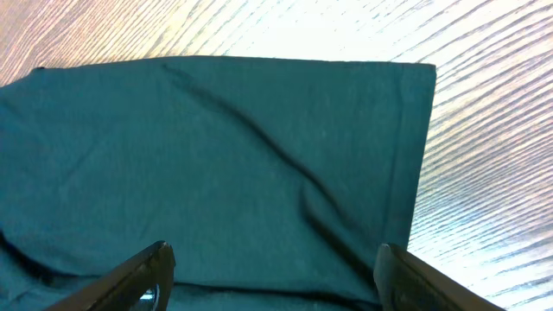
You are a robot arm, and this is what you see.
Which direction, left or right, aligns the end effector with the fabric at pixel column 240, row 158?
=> Left
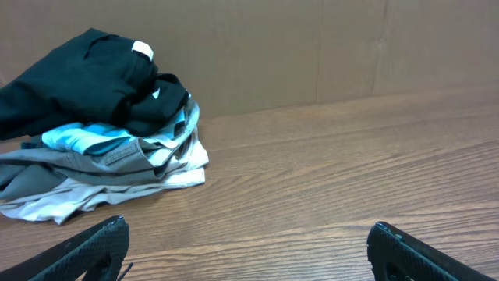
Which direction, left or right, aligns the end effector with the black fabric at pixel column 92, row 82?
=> Left
